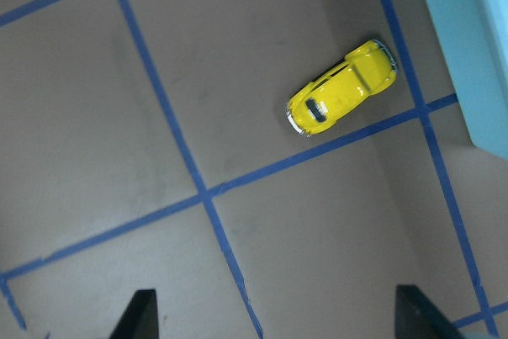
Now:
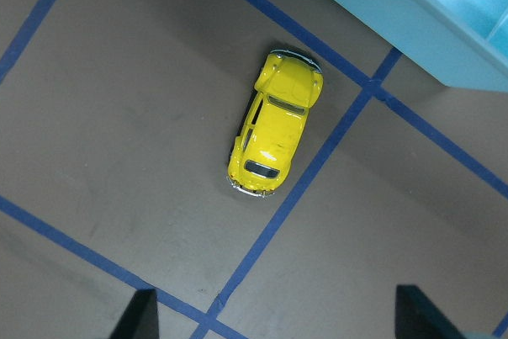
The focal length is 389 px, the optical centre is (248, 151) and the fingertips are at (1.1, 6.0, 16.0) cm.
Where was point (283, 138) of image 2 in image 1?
[345, 97]
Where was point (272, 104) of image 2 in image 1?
[352, 71]
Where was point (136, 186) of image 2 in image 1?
[223, 70]
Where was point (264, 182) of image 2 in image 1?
[309, 123]
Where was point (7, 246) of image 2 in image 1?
[115, 52]
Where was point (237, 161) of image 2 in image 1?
[302, 97]
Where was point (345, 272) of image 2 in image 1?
[317, 228]
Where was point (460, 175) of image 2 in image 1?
[441, 214]
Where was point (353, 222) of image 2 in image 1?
[347, 196]
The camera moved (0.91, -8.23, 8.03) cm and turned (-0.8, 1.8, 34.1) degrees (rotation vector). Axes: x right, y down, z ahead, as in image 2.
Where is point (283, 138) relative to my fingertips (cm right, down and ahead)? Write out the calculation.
Match in image 1: (345, 97)
Lens distortion: small
Corrected for the turn = (345, 97) rotated by (0.8, -1.8, -34.1) degrees = (285, 51)
Parallax in y = 51 - 138 = -87 px
Pixels from centre = 51 - 151 = -100 px
Depth = (focal length · move down - pixels from centre · move ahead) / parallax = (389 · (-8.23) - (-100) · 8.03) / (-87) = (-3201.47 - (-803)) / (-87) = -2398.47 / (-87) = 27.6 cm
Right of the camera = (x - centre x) · depth / focal length = (283 - 248) · 27.6 / 389 = 2.5 cm
Down from the camera = (y - centre y) · depth / focal length = (138 - 151) · 27.6 / 389 = -0.9 cm
Offset = (right, down, depth) - fingertips = (2.5, -0.9, 27.6) - (1.1, 6.0, 16.0) = (1.4, -6.9, 11.6) cm
If I closed now, would that point be between the fingertips? no
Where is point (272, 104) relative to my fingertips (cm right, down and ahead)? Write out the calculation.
Match in image 1: (352, 71)
Lens distortion: small
Corrected for the turn = (352, 71) rotated by (0.8, -1.8, -34.1) degrees = (276, 25)
Parallax in y = 25 - 104 = -79 px
Pixels from centre = 25 - 151 = -126 px
Depth = (focal length · move down - pixels from centre · move ahead) / parallax = (389 · (-8.23) - (-126) · 8.03) / (-79) = (-3201.47 - (-1011.78)) / (-79) = -2189.69 / (-79) = 27.7 cm
Right of the camera = (x - centre x) · depth / focal length = (272 - 248) · 27.7 / 389 = 1.7 cm
Down from the camera = (y - centre y) · depth / focal length = (104 - 151) · 27.7 / 389 = -3.3 cm
Offset = (right, down, depth) - fingertips = (1.7, -3.3, 27.7) - (1.1, 6.0, 16.0) = (0.6, -9.3, 11.7) cm
If I closed now, would that point be between the fingertips? no
